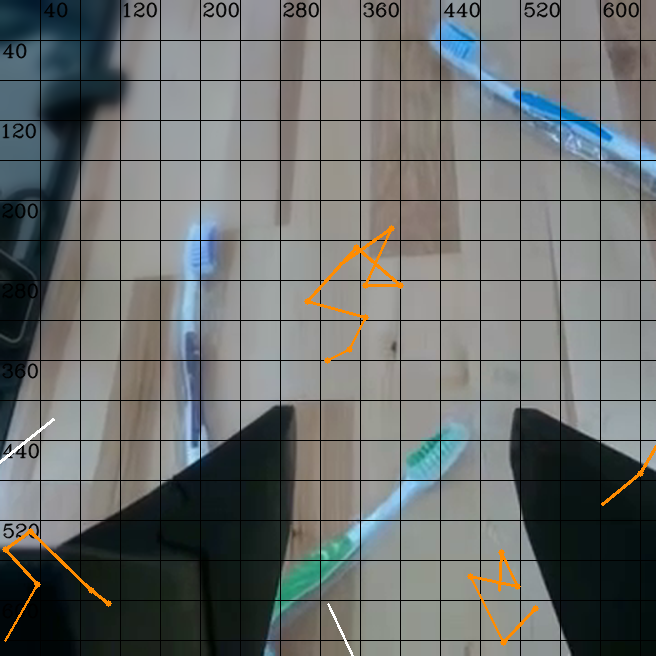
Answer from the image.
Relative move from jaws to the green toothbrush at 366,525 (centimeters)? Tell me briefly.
0 cm to the left, 10 cm down and 10 cm forward in the hand's frame.
